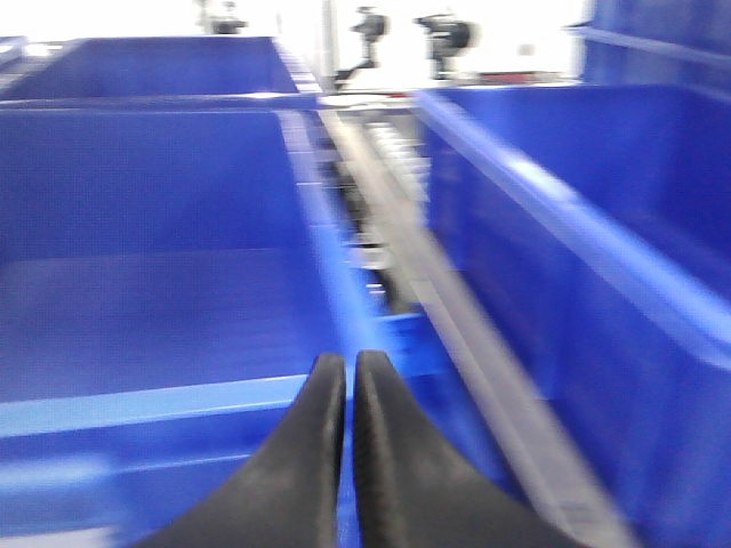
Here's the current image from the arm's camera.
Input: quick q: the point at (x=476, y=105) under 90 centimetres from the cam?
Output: Yep
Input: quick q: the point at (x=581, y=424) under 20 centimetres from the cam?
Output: Nope
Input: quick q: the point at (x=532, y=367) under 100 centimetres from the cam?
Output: Yep
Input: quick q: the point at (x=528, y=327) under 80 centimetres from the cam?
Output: Yep
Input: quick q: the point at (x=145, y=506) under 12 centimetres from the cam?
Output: Nope
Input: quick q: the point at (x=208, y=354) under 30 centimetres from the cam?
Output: Nope
